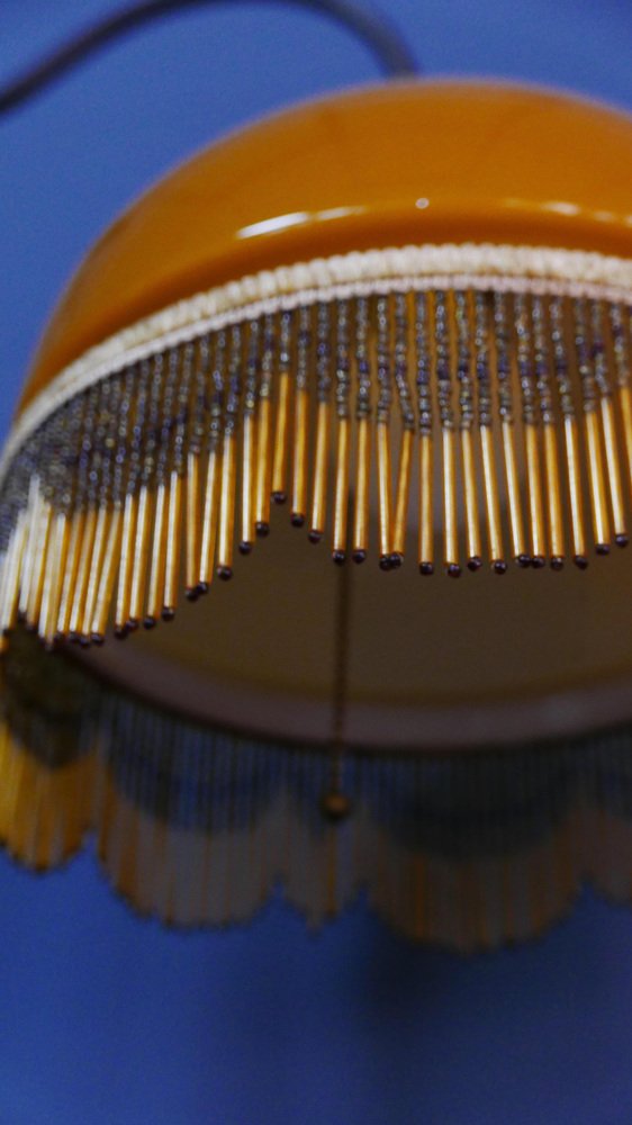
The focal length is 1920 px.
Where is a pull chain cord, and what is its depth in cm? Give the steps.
Location: (340, 700)
Edge pixels: (335, 821), (344, 563)
Apparent size = √((344 - 335)² + (821 - 563)²) = 258 px
Physical size ≈ 8.5 cm
Distance = focal length · physical size / apparent size = 1920 · 8.5 / 258 = 63.3 cm
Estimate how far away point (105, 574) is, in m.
0.482
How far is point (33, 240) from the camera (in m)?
0.757
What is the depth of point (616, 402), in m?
0.465
